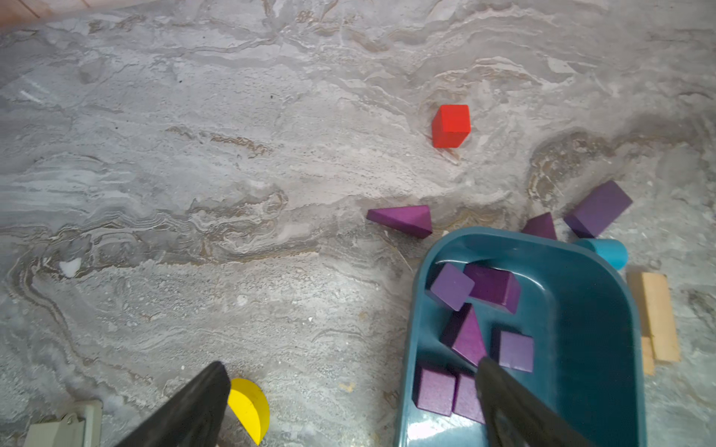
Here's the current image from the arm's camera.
If the yellow half-disc were mistakenly moved to exactly where the blue cylinder at (610, 249) is, would it shift to the right or left? right
If someone accidentally deleted half the image and the blue cylinder at (610, 249) survived, which half went, left or right? left
Taking max over x of the image's centre point and the yellow half-disc, which would be picked, the object or the centre? the centre
Suppose the right side of the image were blacked out. Would the part of the teal storage bin at (578, 315) be hidden? yes
If the image were flipped top to bottom before planning, on which side, left or right, would the teal storage bin at (578, 315) appear? right
